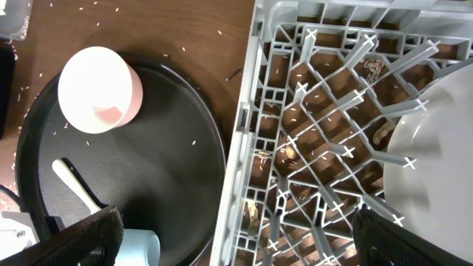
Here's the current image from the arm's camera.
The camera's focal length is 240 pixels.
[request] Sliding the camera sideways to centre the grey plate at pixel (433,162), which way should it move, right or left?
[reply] right
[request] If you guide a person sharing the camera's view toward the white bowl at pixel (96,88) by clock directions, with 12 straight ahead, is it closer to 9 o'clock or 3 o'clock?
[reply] 9 o'clock
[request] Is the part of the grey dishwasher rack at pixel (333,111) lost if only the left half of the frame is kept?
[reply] yes
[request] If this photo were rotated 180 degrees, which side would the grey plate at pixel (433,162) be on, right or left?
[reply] left
